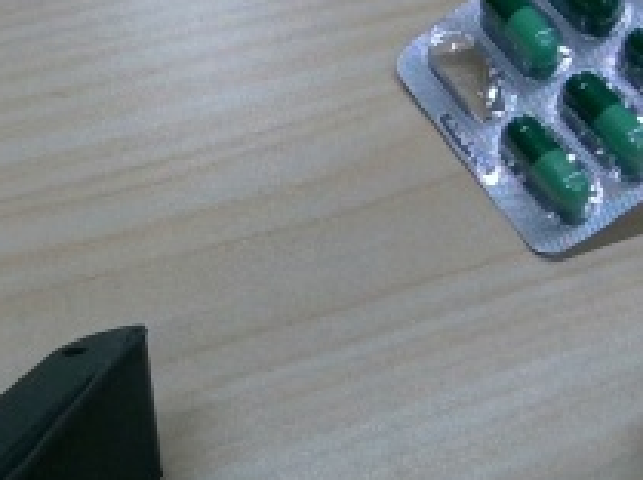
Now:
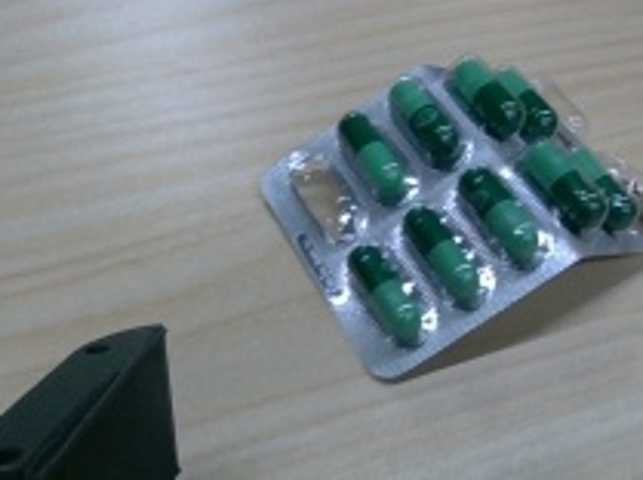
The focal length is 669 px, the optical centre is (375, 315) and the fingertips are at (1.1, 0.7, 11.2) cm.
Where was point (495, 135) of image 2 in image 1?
out of view
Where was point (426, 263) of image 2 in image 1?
[590, 131]
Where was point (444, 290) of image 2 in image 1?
[612, 159]
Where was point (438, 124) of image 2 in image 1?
out of view
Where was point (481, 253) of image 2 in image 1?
out of view
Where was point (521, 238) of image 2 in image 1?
out of view
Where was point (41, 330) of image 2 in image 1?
[188, 216]
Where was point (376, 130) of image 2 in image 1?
out of view
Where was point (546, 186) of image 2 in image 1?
out of view
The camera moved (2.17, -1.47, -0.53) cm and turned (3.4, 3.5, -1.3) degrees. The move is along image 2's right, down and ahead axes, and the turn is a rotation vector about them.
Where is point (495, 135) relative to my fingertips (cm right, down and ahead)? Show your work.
Match in image 1: out of view, so can't triangulate
Depth by eye ≈ 13.7 cm
Right of the camera = (x − centre x) × depth / focal length = (495 − 375) × 13.7 / 669 = 2.5 cm
Down from the camera = (y − centre y) × depth / focal length = (135 − 315) × 13.7 / 669 = -3.7 cm
From the fingertips = (right, down, depth) − fingertips = (2.5, -3.7, 13.7) − (1.1, 0.7, 11.2) = (1.4, -4.4, 2.5) cm
Is that point where the fingertips would close? no
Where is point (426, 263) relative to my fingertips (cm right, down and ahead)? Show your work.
Match in image 1: (590, 131)
Lens distortion: small
With the camera's turn undone = (590, 131) rotated by (-3.4, -3.5, 1.3) degrees = (547, 180)
Parallax in x = 547 − 426 = 121 px
Pixels from centre = 547 − 375 = 172 px
Depth = (focal length × move right − pixels from centre × move ahead) / parallax = (669 × 2.17 − 172 × (-0.53)) / 121 = (1451.73 − (-91.16)) / 121 = 1542.89 / 121 = 12.8 cm
Right of the camera = (x − centre x) × depth / focal length = (426 − 375) × 12.8 / 669 = 1.0 cm
Down from the camera = (y − centre y) × depth / focal length = (263 − 315) × 12.8 / 669 = -1.0 cm
From the fingertips = (right, down, depth) − fingertips = (1.0, -1.0, 12.8) − (1.1, 0.7, 11.2) = (-0.1, -1.7, 1.6) cm
Is that point where the fingertips would close? no
